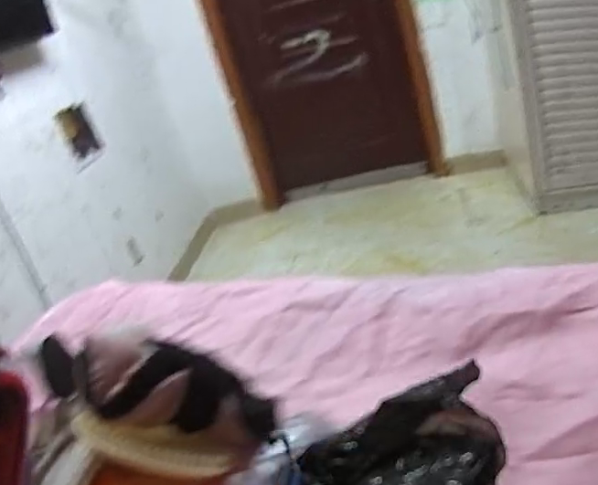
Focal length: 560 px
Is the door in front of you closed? Yes, the door is closed.
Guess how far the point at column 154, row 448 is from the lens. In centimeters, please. 22.7 centimetres
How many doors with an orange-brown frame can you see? Just one.
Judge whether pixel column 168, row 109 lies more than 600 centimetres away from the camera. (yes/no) no
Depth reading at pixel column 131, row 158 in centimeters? 219.6 centimetres
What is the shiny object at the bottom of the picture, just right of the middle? It looks like a crumpled black plastic bag.
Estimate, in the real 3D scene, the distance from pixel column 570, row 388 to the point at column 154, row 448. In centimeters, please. 18.6 centimetres
